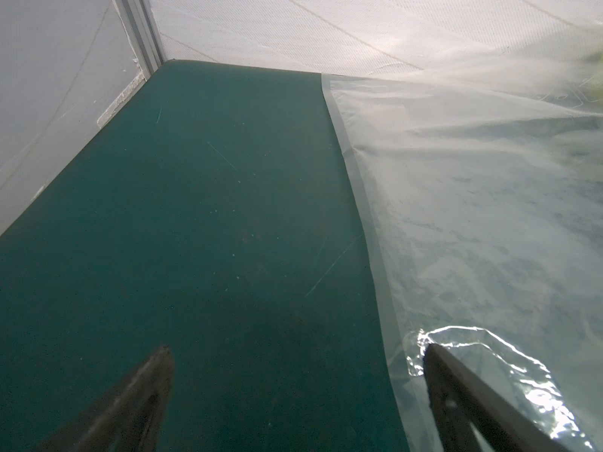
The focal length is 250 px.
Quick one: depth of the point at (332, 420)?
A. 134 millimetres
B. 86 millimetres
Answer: A. 134 millimetres
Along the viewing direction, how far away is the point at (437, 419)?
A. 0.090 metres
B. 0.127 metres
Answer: A. 0.090 metres
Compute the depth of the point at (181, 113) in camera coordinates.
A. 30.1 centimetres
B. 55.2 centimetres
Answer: A. 30.1 centimetres
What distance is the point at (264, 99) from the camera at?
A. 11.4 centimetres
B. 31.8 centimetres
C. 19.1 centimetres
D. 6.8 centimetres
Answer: B. 31.8 centimetres
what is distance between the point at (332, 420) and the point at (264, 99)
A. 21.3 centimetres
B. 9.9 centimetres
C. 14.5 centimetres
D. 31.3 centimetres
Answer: D. 31.3 centimetres
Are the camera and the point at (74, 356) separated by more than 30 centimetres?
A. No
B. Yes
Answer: A. No
